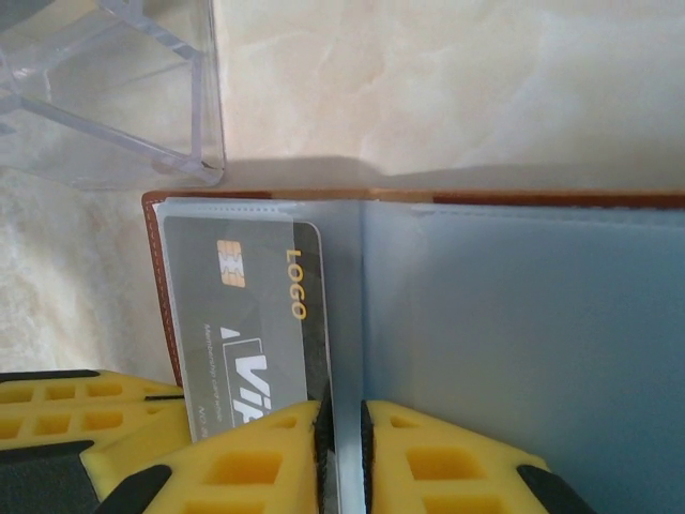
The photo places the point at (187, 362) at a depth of 12.0 centimetres.
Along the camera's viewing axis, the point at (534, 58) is 6.6 centimetres out.
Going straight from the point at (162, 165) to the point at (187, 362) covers 6.3 centimetres.
